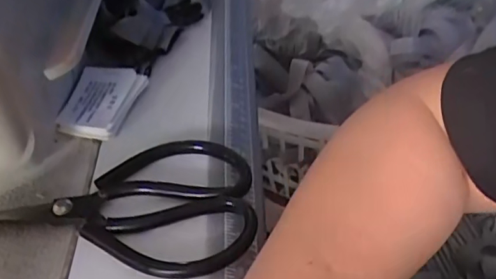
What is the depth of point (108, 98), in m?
0.39
